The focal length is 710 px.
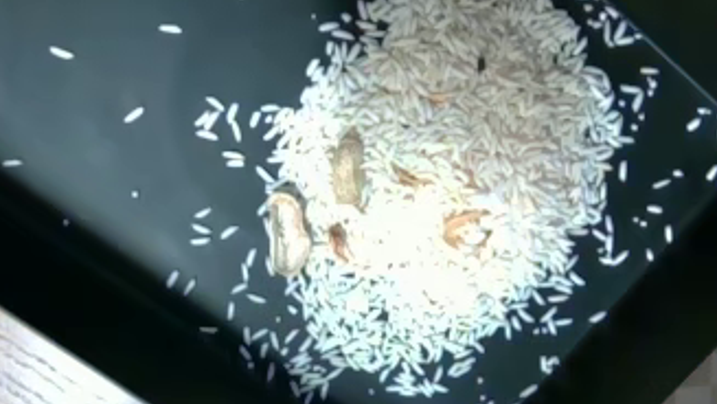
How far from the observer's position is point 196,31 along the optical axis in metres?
0.219

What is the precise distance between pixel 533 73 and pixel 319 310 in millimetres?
103

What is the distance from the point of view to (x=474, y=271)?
23.8 cm

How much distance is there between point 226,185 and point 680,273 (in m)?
0.153

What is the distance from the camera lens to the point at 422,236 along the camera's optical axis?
0.233 m

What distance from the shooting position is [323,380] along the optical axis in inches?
9.67

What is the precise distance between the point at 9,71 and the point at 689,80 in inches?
8.38

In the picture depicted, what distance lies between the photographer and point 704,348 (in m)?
0.219

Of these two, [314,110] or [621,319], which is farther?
[621,319]

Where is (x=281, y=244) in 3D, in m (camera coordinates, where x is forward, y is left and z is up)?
(0.233, 0.025, -0.014)

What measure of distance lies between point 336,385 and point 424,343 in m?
0.034

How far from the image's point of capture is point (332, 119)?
8.85 inches

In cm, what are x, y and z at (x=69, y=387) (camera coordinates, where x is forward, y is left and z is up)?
(24.4, 10.2, -6.6)

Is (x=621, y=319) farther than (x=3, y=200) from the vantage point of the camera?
Yes

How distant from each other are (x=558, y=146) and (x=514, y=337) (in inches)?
2.64

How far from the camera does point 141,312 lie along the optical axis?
0.764 feet

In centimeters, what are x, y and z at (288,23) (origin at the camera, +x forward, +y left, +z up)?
(22.0, 2.1, 5.4)

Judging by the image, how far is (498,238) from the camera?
23.5 centimetres

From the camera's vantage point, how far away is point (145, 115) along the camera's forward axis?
0.223 m

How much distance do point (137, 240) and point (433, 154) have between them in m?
0.100
